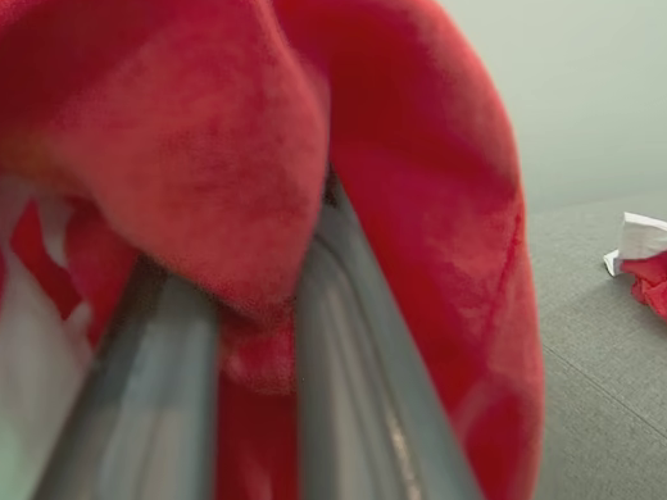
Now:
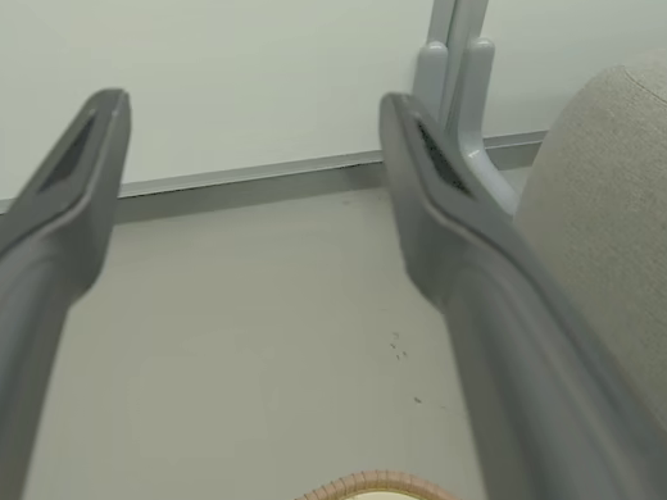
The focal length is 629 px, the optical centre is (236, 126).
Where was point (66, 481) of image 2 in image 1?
out of view
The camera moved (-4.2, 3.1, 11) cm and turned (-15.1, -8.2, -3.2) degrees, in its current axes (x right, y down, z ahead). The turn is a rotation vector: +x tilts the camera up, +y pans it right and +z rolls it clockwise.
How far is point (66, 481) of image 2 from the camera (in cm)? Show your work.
Match in image 1: out of view, so can't triangulate
Depth ≈ 56.9 cm
